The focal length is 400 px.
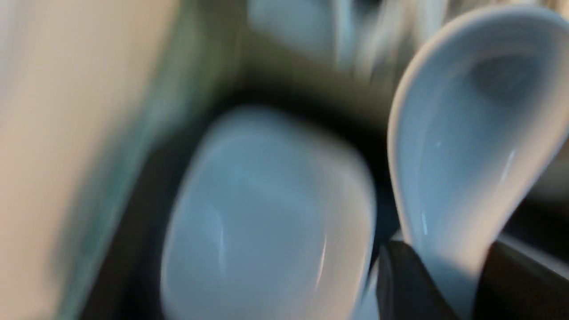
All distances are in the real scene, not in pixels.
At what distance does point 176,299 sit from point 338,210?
0.368 feet

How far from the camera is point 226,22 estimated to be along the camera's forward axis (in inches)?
11.02

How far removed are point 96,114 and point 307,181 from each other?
0.472 feet

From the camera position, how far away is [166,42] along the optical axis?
294 mm

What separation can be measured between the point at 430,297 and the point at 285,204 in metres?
0.18

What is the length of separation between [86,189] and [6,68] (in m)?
0.11

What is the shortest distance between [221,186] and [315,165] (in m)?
0.06

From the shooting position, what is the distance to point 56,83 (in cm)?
22.2

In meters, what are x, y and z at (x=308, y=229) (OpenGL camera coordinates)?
(0.010, -0.039, -0.254)

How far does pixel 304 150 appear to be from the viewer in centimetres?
24.6

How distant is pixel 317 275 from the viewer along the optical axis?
24.5 cm

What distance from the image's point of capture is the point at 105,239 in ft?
0.85

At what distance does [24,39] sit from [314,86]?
0.15 metres

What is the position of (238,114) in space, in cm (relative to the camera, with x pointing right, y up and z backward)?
(-3.4, 3.4, -25.8)

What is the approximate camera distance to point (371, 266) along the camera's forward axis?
0.749 feet

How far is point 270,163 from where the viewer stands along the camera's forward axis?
10.09 inches

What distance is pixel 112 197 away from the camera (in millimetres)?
269

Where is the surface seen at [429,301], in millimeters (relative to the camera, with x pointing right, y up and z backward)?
(29, -28, -85)
